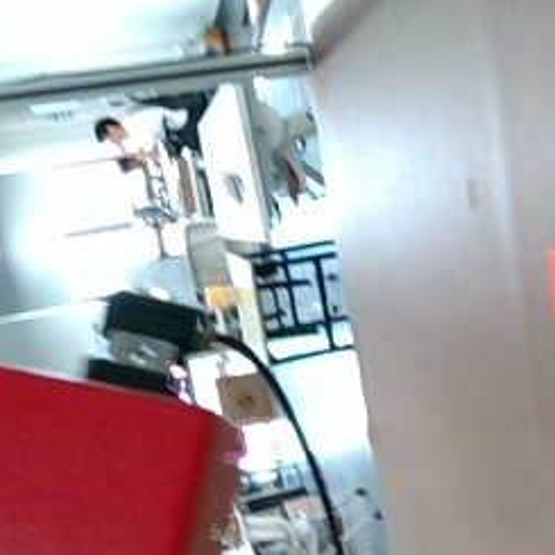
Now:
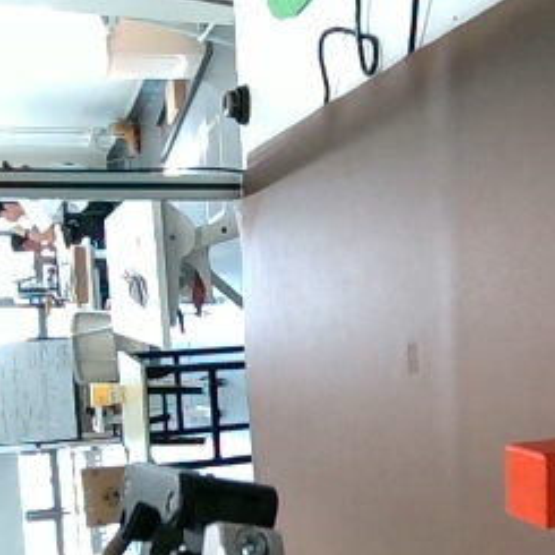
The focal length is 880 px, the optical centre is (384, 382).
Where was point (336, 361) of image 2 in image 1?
[409, 214]
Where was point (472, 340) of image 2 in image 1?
[521, 161]
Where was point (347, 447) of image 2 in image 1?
[428, 296]
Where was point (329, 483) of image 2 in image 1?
[417, 336]
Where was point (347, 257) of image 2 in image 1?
[407, 106]
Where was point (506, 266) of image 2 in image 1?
[542, 76]
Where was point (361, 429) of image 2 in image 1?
[437, 275]
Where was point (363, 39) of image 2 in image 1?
out of view
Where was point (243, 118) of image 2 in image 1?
out of view
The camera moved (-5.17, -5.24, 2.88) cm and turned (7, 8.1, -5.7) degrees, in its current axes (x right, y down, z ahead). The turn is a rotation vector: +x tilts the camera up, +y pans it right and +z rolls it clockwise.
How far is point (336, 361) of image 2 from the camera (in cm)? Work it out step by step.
Match in image 1: (409, 214)
Lens distortion: small
Without the rotation = (409, 214) rotated by (-7, -8.1, 5.7) degrees = (296, 320)
Disparity in y = 320 - 361 = -41 px
Pixels from centre = 320 - 382 = -62 px
Depth = (focal length × move down - pixels from centre × move ahead) / disparity = (880 × (-5.24) - (-62) × 2.88) / (-41) = (-4611.2 - (-178.56)) / (-41) = -4432.64 / (-41) = 108.1 cm
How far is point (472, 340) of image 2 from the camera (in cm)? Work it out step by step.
Match in image 1: (521, 161)
Lens distortion: small
Without the rotation = (521, 161) rotated by (-7, -8.1, 5.7) degrees = (409, 283)
Disparity in x = 409 - 472 = -63 px
Pixels from centre = 409 - 384 = 25 px
Depth = (focal length × move right - pixels from centre × move ahead) / disparity = (880 × (-5.17) - 25 × 2.88) / (-63) = (-4549.6 - 72) / (-63) = -4621.6 / (-63) = 73.4 cm
